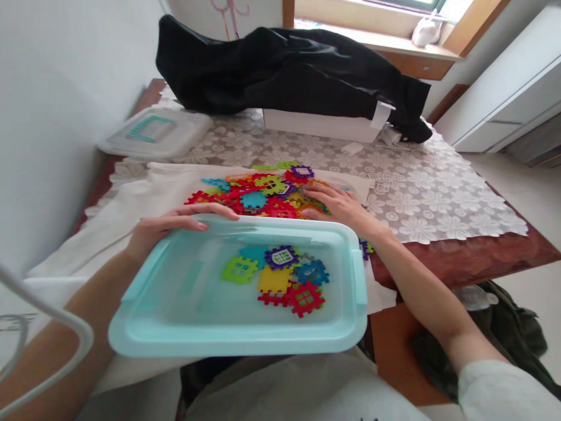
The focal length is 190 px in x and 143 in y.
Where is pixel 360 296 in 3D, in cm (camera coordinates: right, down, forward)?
(9.1, 13.1, 20.0)

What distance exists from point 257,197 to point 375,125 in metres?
0.391

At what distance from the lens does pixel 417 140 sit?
0.532 metres

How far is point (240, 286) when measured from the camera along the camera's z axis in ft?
1.047

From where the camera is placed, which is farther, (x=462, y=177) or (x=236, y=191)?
(x=462, y=177)

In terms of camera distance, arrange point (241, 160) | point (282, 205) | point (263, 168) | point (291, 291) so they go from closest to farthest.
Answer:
point (291, 291) → point (282, 205) → point (263, 168) → point (241, 160)

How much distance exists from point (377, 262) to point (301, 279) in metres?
0.156

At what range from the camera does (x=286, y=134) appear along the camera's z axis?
0.563 meters

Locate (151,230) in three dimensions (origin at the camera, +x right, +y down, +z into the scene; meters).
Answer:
(-0.136, 0.029, 0.236)

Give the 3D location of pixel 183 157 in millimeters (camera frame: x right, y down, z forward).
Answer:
(-220, -165, 487)

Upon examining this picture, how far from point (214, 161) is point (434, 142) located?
74.9 centimetres

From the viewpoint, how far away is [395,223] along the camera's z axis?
15.23 inches

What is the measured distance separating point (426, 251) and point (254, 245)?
365 mm

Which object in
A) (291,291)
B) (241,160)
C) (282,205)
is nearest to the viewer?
(291,291)

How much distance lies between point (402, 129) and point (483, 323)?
75.4cm

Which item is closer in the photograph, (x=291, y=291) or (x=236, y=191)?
(x=291, y=291)

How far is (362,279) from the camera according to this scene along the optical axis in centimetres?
21.4

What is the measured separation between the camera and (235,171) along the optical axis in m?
0.437

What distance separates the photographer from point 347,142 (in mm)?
552

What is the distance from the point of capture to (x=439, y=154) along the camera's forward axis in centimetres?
53.6

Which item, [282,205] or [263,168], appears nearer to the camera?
[282,205]

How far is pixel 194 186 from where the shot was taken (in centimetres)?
42.5

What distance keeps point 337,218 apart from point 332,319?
195mm
